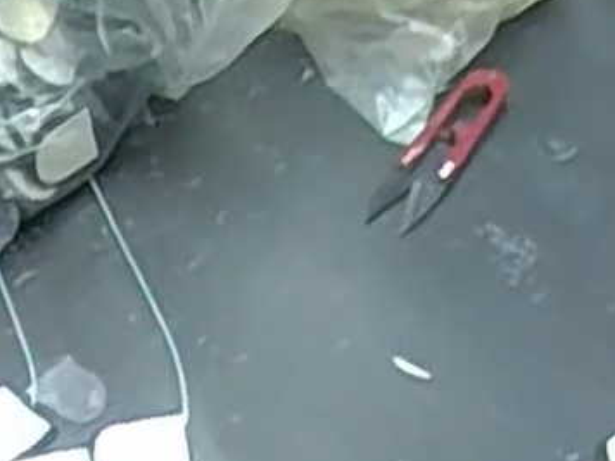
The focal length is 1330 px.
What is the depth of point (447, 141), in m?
0.54
